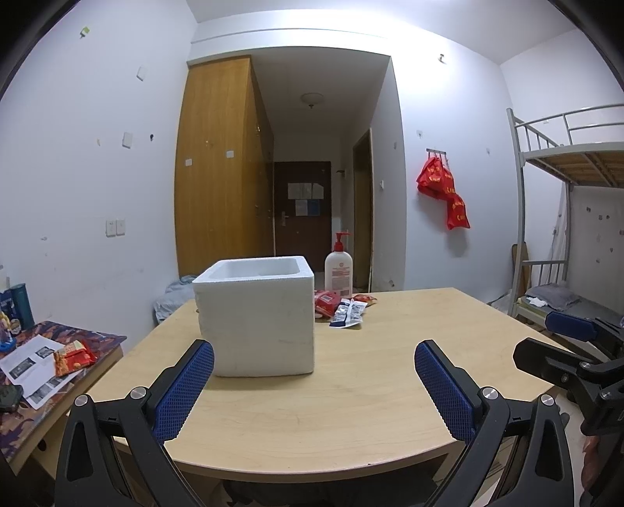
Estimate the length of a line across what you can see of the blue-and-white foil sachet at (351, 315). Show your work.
True size ≈ 6.9 cm
Endpoints: (335, 311), (362, 318)
Apparent size = √((362 - 335)² + (318 - 311)²) = 28 px
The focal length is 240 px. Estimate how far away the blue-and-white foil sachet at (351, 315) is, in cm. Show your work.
Depth = focal length · true size / apparent size = 240 · 6.9 / 28 = 59.1 cm
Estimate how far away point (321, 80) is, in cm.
202.6
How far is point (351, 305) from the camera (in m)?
0.598
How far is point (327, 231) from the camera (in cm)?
437.7
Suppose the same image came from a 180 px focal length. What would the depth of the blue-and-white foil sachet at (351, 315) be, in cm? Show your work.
Depth = focal length · true size / apparent size = 180 · 6.9 / 28 = 44.4 cm
